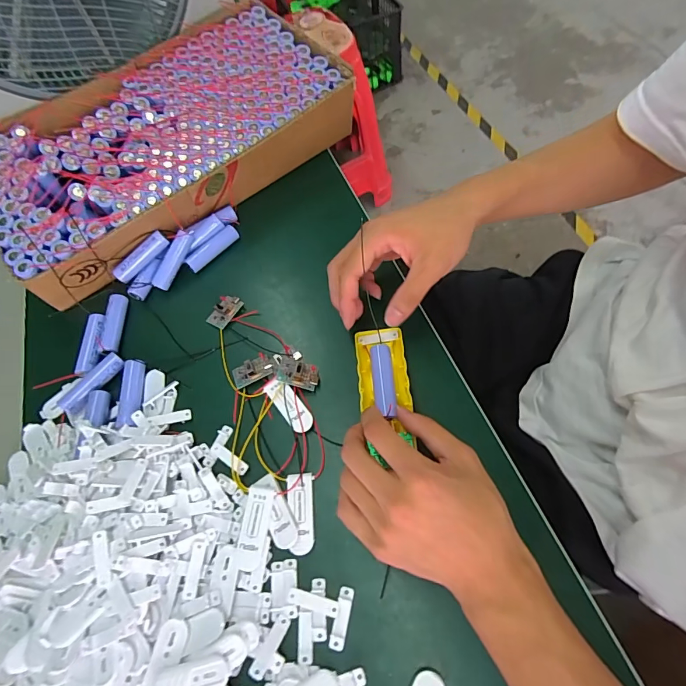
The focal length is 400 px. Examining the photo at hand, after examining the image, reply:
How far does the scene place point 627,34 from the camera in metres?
1.600

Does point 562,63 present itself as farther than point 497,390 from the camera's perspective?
Yes

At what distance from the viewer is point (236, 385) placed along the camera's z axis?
37.0cm

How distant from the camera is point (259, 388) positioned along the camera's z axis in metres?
0.364

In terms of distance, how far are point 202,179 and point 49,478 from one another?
0.305 meters

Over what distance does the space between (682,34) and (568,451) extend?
2.038m

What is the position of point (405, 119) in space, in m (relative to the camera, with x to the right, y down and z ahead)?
(0.255, -0.911, 1.633)

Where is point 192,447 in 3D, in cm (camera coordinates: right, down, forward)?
(-12.9, 8.9, 34.2)

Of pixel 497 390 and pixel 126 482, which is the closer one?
pixel 126 482

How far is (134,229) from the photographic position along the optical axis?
40.5cm

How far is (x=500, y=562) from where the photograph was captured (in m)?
0.244

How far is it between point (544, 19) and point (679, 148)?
6.599ft

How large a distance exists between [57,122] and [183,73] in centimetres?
15.1

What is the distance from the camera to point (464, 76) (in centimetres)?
171.5

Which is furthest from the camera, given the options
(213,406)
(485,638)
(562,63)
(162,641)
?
(562,63)

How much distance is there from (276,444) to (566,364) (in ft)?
1.005

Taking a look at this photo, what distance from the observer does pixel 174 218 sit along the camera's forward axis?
42.7 centimetres

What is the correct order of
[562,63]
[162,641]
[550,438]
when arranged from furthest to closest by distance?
[562,63] → [550,438] → [162,641]

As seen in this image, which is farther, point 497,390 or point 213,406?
point 497,390

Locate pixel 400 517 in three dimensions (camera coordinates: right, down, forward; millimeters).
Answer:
(35, 105, 242)

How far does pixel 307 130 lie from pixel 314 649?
1.601ft

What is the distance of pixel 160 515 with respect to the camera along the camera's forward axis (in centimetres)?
30.6

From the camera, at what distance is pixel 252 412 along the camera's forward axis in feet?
1.166
